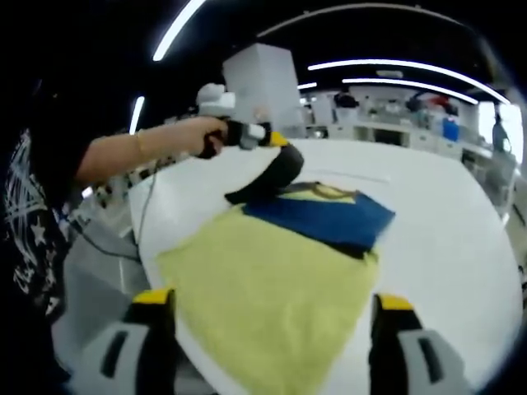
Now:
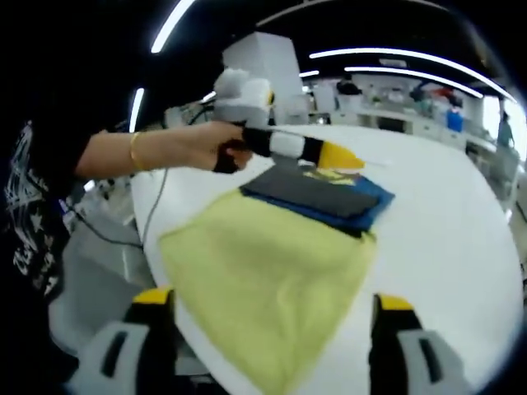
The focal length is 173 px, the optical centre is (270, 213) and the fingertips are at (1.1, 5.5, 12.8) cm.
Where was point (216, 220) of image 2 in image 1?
[216, 238]
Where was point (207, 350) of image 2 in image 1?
[211, 369]
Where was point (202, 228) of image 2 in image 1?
[201, 247]
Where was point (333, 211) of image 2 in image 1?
[333, 231]
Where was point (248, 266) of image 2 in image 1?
[250, 286]
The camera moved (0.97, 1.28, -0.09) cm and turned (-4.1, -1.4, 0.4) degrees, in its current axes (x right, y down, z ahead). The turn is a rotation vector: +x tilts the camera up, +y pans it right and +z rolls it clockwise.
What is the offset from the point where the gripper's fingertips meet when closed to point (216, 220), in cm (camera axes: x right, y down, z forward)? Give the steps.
Same point in image 1: (216, 238)
Lens distortion: small
Without the rotation = (216, 238) rotated by (4.1, 1.4, -0.4) degrees = (221, 226)
Shift in y = 226 − 220 = 6 px, too small to triangulate
Estimated depth ≈ 34.5 cm
Right of the camera ≈ -11.1 cm
Down from the camera ≈ 1.4 cm
From the fingertips = (right, down, depth) − fingertips = (-11.1, 1.4, 34.5) − (1.1, 5.5, 12.8) = (-12.2, -4.1, 21.7) cm
Between the fingers? no
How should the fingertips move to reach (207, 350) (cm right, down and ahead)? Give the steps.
Same point in image 1: (211, 369)
Lens distortion: too large to triangulate
Estimated depth ≈ 13.9 cm
Right of the camera ≈ -7.1 cm
Down from the camera ≈ 15.3 cm
From the fingertips = (right, down, depth) − fingertips = (-7.1, 15.3, 13.9) − (1.1, 5.5, 12.8) = (-8.2, 9.8, 1.1) cm
Between the fingers? no
